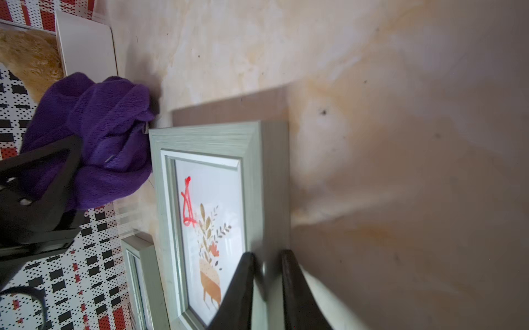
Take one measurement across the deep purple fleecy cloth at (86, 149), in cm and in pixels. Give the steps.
Real size ≈ 12.7 cm
Endpoints: (84, 209), (90, 79)
Size in the image = √((90 − 84)² + (209 − 79)²) = 130 px
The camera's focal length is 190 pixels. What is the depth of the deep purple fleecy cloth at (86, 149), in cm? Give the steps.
Distance = focal length × real size / size in the image = 190 × 12.7 / 130 = 18.6 cm
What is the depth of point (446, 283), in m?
0.059
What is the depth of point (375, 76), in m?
0.065
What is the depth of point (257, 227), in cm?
9.1
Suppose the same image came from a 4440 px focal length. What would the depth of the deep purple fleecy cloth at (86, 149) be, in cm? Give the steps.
Distance = focal length × real size / size in the image = 4440 × 12.7 / 130 = 433.8 cm
